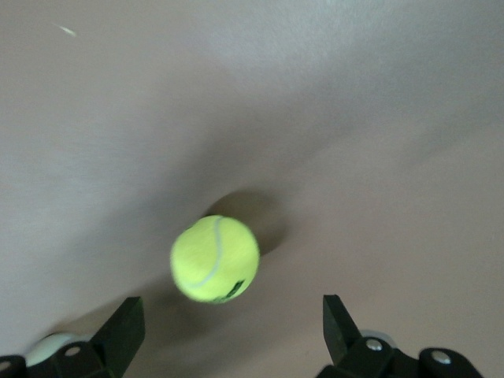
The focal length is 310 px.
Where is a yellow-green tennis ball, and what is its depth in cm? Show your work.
Location: (216, 252)
Edge pixels: (171, 259), (259, 259)
Size in the image = 259 - 171 = 88 px
Actual size ≈ 6.8 cm
Depth = focal length × actual size / size in the image = 310 × 6.8 / 88 = 24.0 cm
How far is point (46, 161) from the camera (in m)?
0.257
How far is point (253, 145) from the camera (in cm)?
24.5
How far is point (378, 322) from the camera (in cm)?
30.3
